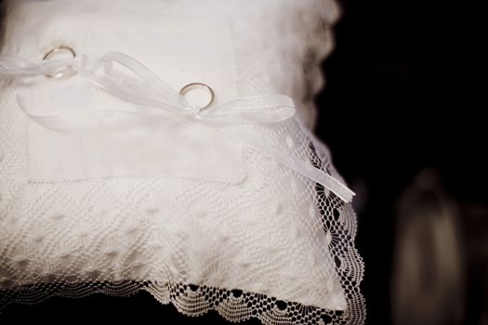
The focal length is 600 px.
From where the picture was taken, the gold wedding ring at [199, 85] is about 36.2 centimetres away.
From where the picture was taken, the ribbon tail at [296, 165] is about 35.5 centimetres away.
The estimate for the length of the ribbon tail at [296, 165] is 8.8 centimetres.
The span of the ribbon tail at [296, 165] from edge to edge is 0.8 centimetres.
